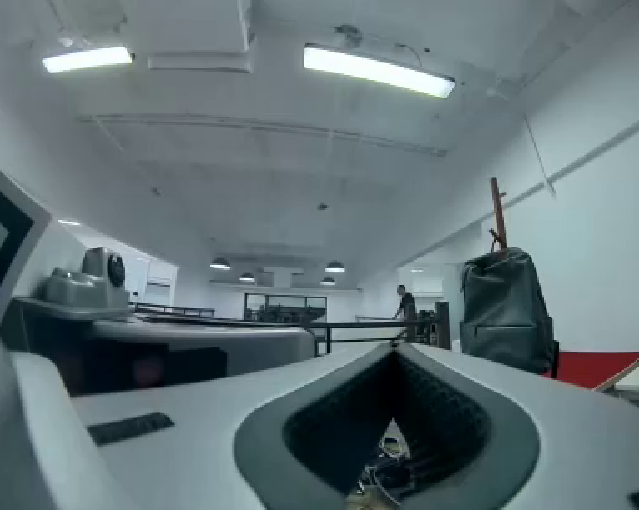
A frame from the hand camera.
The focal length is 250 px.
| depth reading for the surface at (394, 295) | 17.1 ft |
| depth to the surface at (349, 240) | 19.1 ft |
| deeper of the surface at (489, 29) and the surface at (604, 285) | The surface at (489, 29) |
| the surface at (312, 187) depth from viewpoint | 14.8 ft |
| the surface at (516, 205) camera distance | 6.0 ft |
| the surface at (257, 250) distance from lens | 20.6 ft |
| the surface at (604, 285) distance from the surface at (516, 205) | 3.6 ft |
